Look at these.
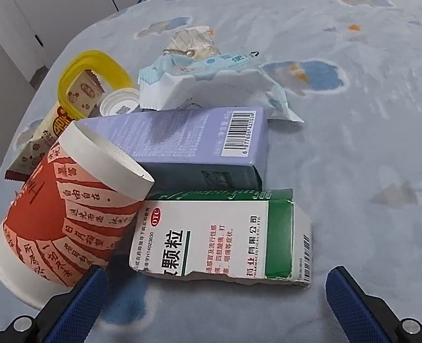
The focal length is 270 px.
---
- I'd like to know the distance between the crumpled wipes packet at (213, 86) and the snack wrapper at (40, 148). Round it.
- 16 cm or so.
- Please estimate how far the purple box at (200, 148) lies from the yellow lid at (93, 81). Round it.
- It comes to 16 cm.
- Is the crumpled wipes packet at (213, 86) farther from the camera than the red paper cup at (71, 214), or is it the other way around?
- The crumpled wipes packet is farther.
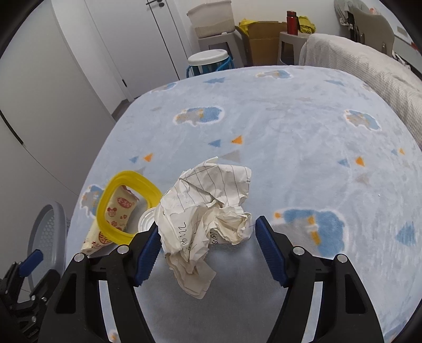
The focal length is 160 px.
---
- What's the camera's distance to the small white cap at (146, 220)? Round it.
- 16 cm, roughly.
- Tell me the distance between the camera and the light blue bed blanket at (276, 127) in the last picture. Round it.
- 21 cm, roughly.
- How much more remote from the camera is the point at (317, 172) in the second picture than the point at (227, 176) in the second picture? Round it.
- 5 cm farther.
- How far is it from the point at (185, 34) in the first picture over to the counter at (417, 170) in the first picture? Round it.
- It comes to 21 cm.
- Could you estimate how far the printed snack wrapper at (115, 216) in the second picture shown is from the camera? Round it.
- It's roughly 15 cm from the lens.
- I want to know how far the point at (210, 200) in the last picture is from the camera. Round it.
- That's 11 cm.
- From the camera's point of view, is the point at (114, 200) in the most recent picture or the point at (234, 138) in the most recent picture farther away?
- It would be the point at (234, 138) in the most recent picture.
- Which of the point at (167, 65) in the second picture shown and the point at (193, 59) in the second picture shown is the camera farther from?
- I'd go with the point at (167, 65) in the second picture shown.
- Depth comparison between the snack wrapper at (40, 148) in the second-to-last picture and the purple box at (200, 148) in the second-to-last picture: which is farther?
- It would be the snack wrapper.
